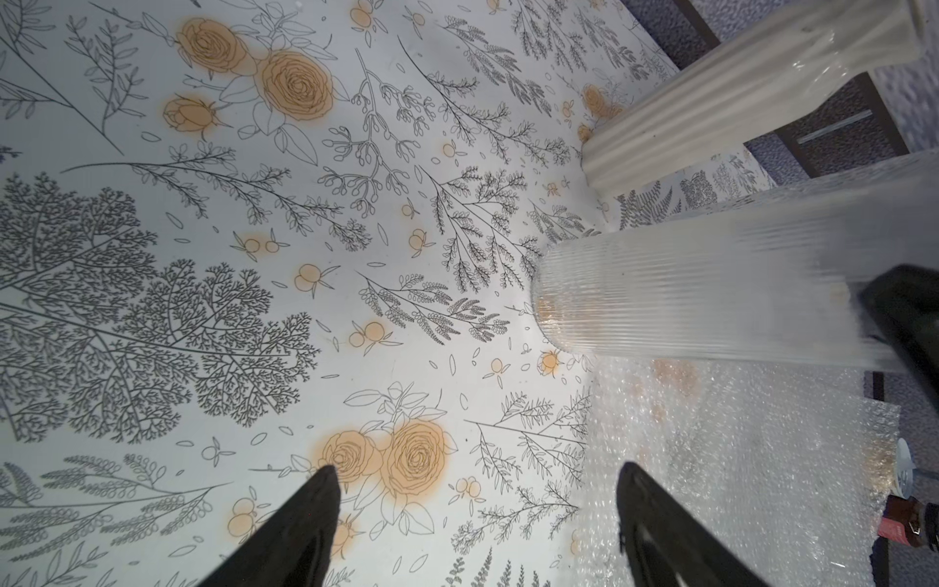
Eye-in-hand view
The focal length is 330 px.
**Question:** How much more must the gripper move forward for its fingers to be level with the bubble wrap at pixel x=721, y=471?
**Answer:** That'd be 17.0 cm.

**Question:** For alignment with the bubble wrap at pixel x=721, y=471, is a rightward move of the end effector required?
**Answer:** Yep.

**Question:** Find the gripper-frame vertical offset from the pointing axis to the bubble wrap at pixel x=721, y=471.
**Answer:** The gripper should go 23.2 cm down.

